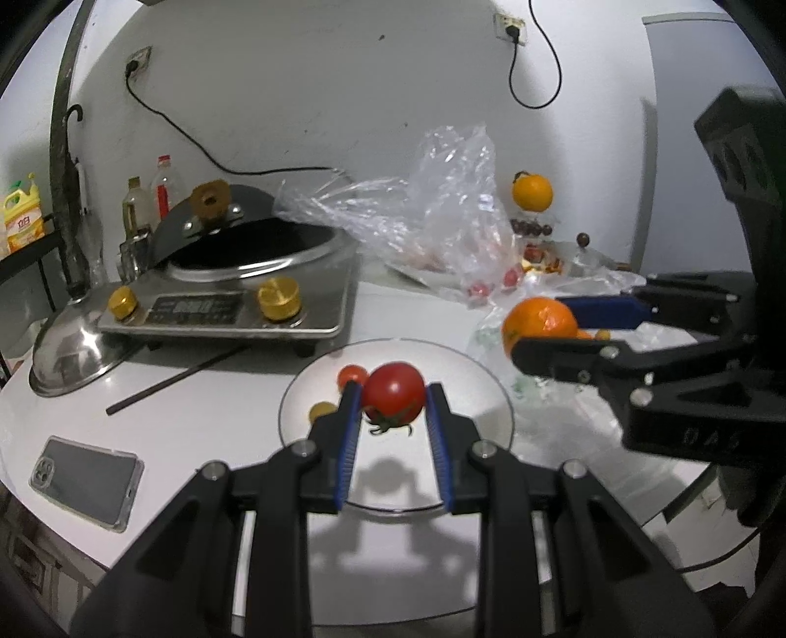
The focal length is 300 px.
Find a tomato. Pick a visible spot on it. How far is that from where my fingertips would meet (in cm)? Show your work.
Where the fingertips would meet: at (390, 395), depth ≈ 13.1 cm
Tomato: at (394, 390), depth ≈ 11.0 cm
Ahead = object depth - fingertip depth = 11.0 - 13.1 = -2.1 cm
Right of the fingertips ≈ 0.1 cm
Down from the fingertips ≈ -0.7 cm
Total distance = √(ahead² + right² + down²) = √((-2.1)² + 0.1² + (-0.7)²) = 2.2 cm
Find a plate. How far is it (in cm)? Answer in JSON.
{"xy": [394, 479], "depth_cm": 18.6}
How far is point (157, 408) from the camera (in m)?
0.23
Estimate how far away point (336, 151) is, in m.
0.60
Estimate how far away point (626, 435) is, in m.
0.06
